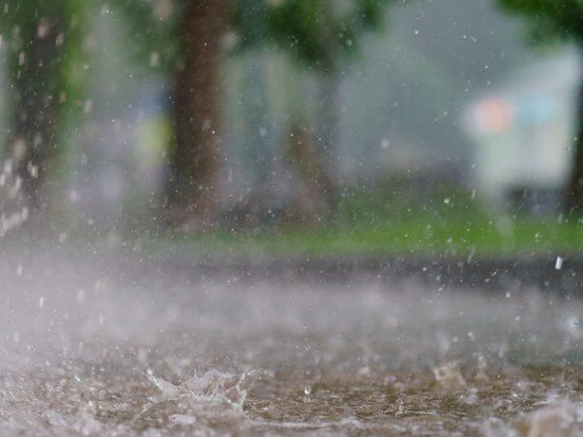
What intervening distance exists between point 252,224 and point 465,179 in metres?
6.75

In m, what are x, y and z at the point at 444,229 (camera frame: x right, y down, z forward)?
(1.58, 0.11, 12.09)

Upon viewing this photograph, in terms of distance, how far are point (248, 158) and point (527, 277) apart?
917 centimetres

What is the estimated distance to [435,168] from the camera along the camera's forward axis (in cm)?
2022

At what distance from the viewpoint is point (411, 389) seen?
3866mm

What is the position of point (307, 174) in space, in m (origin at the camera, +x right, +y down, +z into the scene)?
(0.19, -0.54, 14.24)

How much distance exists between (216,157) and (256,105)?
5.40m

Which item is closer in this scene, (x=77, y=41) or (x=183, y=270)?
(x=183, y=270)

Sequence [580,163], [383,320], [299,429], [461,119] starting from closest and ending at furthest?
[299,429] → [383,320] → [580,163] → [461,119]

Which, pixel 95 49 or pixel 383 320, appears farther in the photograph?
pixel 95 49

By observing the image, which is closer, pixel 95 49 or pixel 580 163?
pixel 580 163

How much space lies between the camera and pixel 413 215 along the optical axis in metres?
16.7

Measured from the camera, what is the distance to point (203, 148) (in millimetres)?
12351

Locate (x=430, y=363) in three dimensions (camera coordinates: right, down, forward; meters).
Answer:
(0.54, 0.57, 4.54)

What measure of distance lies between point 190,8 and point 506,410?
33.9 ft

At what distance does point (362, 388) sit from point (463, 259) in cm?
381

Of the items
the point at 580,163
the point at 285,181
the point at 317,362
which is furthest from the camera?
the point at 285,181

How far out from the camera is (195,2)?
13132 mm

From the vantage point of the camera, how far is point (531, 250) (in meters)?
7.74

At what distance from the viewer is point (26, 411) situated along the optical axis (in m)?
3.31

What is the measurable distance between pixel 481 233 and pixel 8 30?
759cm

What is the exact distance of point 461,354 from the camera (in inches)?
188

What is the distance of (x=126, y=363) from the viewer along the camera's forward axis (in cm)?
443
